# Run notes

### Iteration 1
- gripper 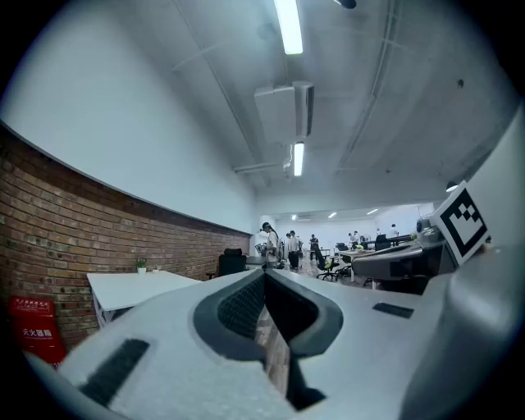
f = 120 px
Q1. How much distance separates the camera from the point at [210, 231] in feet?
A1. Approx. 6.8 ft.

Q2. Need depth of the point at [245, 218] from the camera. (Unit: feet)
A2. Approx. 11.3 ft.


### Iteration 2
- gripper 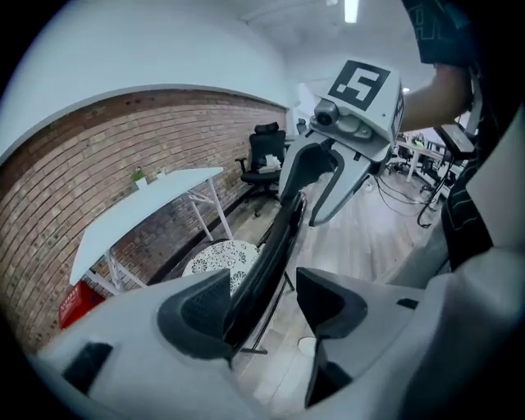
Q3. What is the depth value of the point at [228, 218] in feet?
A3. Approx. 5.1 ft.

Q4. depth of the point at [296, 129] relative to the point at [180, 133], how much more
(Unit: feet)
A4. Approx. 6.8 ft.

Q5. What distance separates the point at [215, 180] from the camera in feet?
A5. Approx. 4.4 ft.

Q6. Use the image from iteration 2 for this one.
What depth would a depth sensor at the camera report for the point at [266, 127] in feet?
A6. Approx. 5.3 ft.


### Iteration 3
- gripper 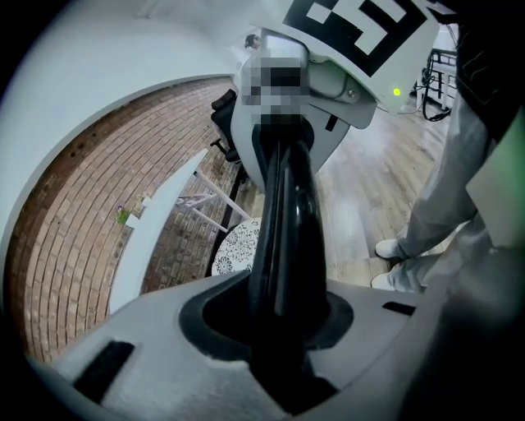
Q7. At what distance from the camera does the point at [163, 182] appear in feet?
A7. Approx. 2.6 ft.

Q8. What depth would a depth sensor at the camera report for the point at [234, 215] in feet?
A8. Approx. 4.5 ft.

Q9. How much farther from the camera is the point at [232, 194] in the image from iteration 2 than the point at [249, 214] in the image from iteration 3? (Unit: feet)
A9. 1.2 ft.

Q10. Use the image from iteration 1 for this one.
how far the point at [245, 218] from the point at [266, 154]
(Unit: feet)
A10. Approx. 6.0 ft.

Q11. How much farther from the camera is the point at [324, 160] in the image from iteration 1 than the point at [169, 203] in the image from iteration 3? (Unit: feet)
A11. 10.3 ft.

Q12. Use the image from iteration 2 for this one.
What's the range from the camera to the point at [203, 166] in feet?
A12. Approx. 3.8 ft.

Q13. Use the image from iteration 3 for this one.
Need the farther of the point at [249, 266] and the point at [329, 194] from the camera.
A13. The point at [329, 194].

